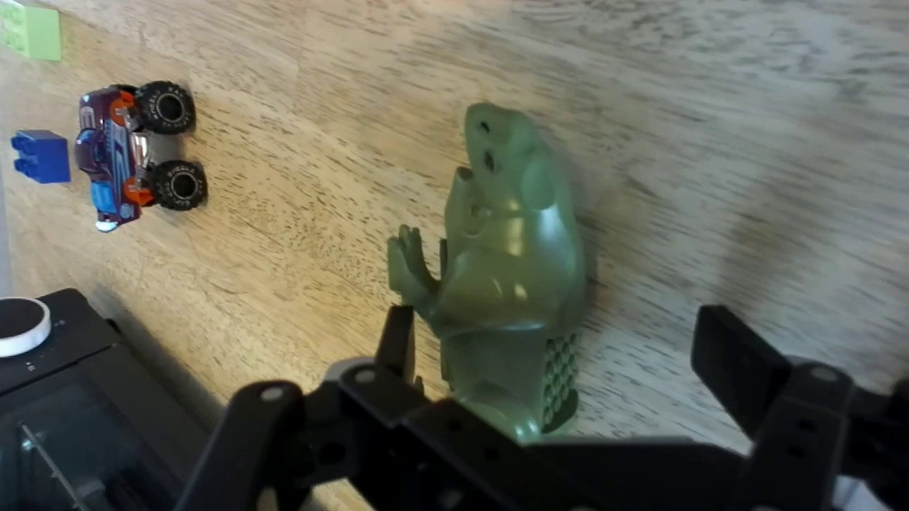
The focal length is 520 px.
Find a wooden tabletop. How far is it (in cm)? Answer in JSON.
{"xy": [341, 106], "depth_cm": 22.6}
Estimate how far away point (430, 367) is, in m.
0.23
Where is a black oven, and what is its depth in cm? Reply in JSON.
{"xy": [85, 419], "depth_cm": 32.0}
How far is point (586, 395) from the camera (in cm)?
19.0
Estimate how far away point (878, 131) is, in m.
0.13
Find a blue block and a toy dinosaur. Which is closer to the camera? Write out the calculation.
Blue block: pixel (46, 157), depth: about 37.1 cm
Toy dinosaur: pixel (512, 277), depth: about 15.1 cm
Comparison: 15.1 < 37.1
Closer to the camera: toy dinosaur
